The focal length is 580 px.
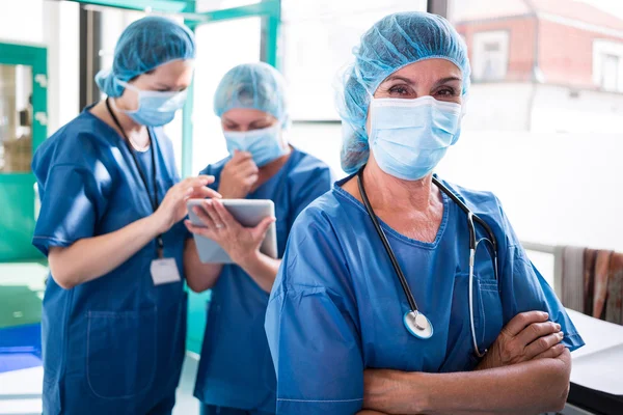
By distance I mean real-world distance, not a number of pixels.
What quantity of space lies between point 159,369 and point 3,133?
328 centimetres

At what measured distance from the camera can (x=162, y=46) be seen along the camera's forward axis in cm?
167

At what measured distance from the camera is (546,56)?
86.7 inches

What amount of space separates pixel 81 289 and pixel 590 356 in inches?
52.4

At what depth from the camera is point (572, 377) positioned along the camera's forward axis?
4.35 ft

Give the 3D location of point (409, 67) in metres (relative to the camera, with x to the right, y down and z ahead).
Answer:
(0.18, -0.26, 1.08)

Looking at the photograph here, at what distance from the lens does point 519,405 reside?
1.00 metres

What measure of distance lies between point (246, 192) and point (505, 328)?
3.08 ft

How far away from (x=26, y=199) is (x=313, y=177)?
3206mm

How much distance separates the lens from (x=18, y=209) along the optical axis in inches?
164

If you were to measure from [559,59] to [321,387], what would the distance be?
1.76 metres

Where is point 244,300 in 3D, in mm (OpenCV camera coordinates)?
(-198, 275, 1711)

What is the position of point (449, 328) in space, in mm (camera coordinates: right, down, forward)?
(250, 220, 1052)

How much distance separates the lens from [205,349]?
1.78m

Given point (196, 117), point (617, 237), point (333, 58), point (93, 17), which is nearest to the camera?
point (617, 237)

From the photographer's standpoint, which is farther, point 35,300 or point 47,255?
point 35,300

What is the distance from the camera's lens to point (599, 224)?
207 cm

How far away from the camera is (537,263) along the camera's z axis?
2.30m

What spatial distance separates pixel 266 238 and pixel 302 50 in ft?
5.68

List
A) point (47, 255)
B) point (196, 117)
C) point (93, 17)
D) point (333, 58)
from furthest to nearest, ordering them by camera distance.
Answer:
point (93, 17) → point (196, 117) → point (333, 58) → point (47, 255)

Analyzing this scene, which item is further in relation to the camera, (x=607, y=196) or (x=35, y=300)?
(x=35, y=300)

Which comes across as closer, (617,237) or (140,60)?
(140,60)

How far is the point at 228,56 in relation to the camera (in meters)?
3.42
